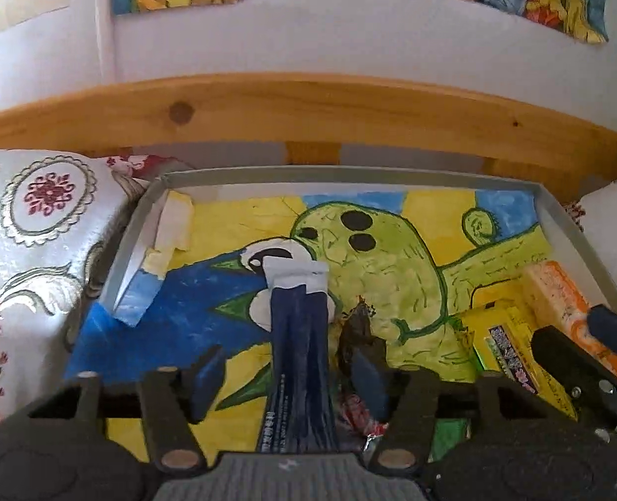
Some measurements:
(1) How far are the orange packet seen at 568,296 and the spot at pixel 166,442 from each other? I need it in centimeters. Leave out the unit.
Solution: 24.7
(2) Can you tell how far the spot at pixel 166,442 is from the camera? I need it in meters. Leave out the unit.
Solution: 0.061
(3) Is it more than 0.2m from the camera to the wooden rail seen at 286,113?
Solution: yes
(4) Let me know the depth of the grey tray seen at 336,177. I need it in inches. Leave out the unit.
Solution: 11.7
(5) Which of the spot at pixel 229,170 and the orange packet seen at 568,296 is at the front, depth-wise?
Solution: orange packet seen at 568,296
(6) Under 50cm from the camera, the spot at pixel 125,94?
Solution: yes
